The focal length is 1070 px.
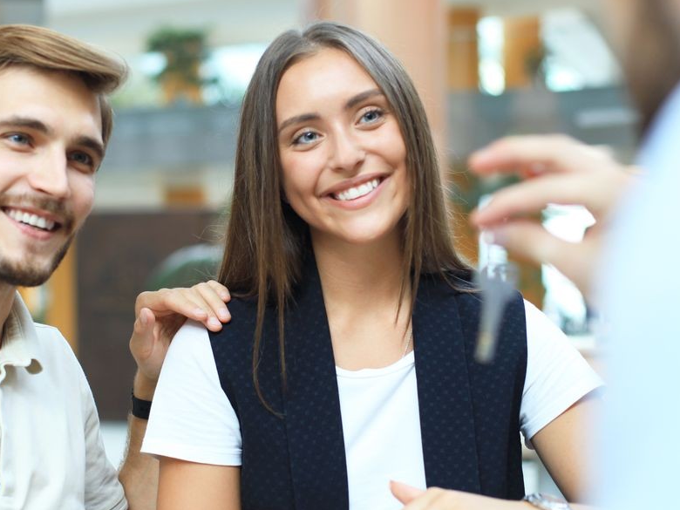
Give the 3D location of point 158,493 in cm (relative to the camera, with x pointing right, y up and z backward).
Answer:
(-32, -42, -188)

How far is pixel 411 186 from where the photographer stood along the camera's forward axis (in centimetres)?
195

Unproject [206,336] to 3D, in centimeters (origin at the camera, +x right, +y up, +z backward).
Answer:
(-24, -14, -190)

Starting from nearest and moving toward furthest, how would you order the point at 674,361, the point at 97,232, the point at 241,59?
1. the point at 674,361
2. the point at 97,232
3. the point at 241,59

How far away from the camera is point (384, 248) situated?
6.65ft

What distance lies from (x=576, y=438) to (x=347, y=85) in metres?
0.74

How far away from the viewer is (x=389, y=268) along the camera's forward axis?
204cm

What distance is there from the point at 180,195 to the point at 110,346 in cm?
853

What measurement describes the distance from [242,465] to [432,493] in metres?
0.52

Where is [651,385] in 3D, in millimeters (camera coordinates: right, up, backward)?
(166, -70, -571)

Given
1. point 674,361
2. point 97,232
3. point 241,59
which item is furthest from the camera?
point 241,59

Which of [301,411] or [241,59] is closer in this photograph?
[301,411]

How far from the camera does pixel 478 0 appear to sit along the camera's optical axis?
18.4 meters

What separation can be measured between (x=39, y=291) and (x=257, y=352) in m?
16.7

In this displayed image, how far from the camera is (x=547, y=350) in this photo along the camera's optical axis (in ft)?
6.35

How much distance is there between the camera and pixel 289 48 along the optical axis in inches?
77.3

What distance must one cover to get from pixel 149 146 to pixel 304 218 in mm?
18081

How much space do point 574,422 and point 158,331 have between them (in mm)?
762

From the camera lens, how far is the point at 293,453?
181 cm

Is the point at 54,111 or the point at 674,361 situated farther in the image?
the point at 54,111

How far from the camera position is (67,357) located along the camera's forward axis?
1969 millimetres

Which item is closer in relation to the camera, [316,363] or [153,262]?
[316,363]

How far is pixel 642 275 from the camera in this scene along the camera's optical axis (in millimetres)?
569
